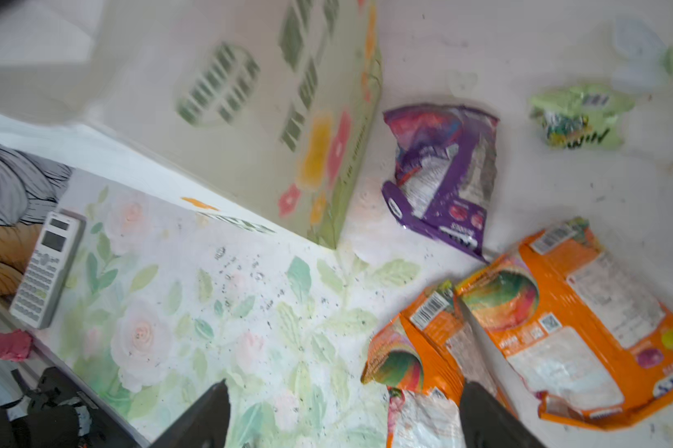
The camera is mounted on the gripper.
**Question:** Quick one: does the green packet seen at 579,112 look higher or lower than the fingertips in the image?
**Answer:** Higher.

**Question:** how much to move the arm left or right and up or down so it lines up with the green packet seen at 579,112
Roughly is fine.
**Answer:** 200mm to the right; 74mm up.

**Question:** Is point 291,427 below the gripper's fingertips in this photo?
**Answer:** Yes.

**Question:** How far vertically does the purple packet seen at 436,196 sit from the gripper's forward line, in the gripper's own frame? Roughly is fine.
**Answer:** 7mm up.

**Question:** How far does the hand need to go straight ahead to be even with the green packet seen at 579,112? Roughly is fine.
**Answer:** 189mm.

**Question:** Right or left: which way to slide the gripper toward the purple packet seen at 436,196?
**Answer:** Right.

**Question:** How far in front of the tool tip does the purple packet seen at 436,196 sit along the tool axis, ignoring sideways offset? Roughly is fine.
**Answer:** 184mm.

